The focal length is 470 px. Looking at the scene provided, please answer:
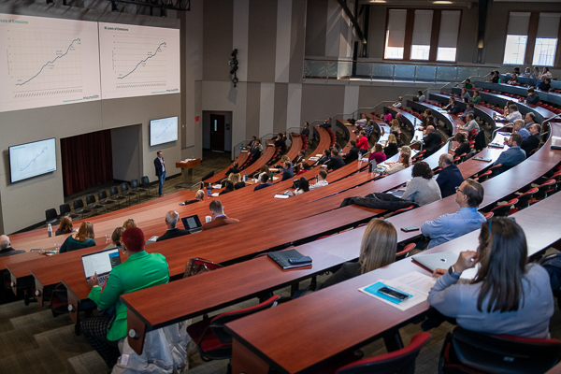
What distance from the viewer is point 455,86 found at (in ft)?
59.4

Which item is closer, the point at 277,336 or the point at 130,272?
the point at 277,336

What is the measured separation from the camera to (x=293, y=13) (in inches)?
723

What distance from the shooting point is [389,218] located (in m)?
4.47

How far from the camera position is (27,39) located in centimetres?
1026

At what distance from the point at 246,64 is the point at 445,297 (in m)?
17.9

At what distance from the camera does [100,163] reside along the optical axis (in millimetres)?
14992

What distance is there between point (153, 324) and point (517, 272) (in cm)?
181

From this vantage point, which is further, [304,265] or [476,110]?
[476,110]

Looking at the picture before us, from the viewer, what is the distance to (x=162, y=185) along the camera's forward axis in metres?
14.4

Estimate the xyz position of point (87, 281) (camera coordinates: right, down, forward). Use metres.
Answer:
(-1.39, 0.68, 3.39)

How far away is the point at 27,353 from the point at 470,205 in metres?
3.73

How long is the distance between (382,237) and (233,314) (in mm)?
1073

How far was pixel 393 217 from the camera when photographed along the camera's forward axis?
442cm

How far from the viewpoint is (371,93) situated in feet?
62.2

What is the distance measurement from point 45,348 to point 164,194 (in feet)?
37.3

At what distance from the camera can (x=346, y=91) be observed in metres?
19.0

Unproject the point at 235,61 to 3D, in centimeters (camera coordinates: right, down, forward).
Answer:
(-184, -510, 1908)

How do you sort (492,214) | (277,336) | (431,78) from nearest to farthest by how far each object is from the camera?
(277,336)
(492,214)
(431,78)

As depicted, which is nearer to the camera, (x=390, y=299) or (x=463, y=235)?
(x=390, y=299)

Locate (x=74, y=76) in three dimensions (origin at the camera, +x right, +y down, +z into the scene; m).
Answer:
(-5.11, -2.75, 11.66)

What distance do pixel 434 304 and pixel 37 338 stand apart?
123 inches

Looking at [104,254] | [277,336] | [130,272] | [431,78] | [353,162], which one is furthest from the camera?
[431,78]
